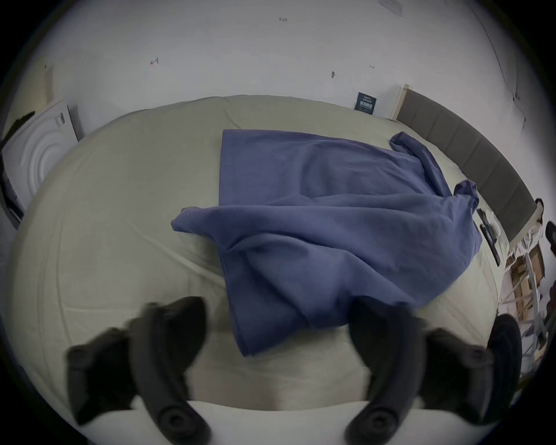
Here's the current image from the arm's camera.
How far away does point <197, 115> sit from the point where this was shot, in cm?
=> 35.9
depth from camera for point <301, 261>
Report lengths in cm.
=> 10.5
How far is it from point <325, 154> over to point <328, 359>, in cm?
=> 27.4
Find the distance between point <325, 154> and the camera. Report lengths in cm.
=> 25.5
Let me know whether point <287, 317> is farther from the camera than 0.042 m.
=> yes
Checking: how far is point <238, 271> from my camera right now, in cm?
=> 11.6
